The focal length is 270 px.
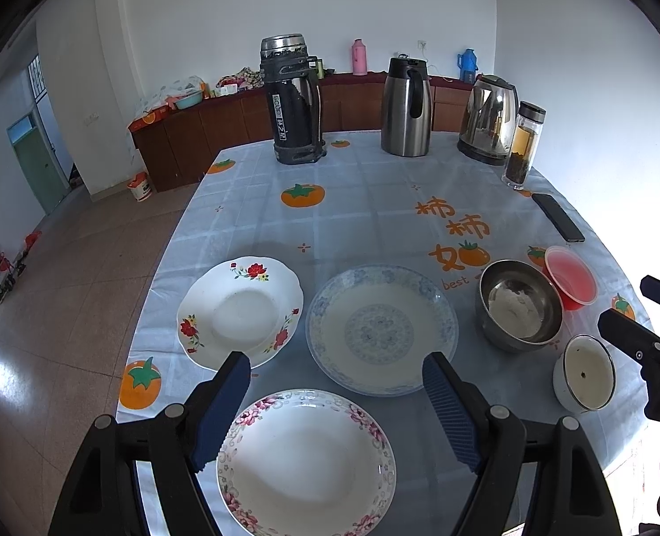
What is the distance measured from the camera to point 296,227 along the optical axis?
476mm

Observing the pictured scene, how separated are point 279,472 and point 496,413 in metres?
0.25

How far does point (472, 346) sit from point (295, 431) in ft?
0.76

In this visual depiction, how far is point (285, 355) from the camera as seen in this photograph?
31.5cm

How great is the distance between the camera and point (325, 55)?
1.96 meters

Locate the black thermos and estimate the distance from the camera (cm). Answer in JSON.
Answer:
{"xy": [293, 106], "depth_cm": 53.9}

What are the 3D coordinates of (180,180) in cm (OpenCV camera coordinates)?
(-154.4, -92.6, 242.7)

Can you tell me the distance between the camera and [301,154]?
629 mm

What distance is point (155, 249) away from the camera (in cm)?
183.5

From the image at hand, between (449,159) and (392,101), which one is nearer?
(392,101)

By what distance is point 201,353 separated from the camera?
30.0cm

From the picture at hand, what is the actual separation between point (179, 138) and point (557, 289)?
279.8 centimetres

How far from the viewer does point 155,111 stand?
71.77 inches

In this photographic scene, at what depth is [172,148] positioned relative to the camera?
2145mm

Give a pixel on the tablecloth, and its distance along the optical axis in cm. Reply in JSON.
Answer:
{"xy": [377, 208], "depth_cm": 49.7}

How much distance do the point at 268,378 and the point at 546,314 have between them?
14.24 inches

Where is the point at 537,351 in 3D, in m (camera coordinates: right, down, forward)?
(0.278, 0.108, 0.275)

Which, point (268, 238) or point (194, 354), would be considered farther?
point (268, 238)

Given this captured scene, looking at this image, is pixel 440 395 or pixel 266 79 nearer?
pixel 440 395
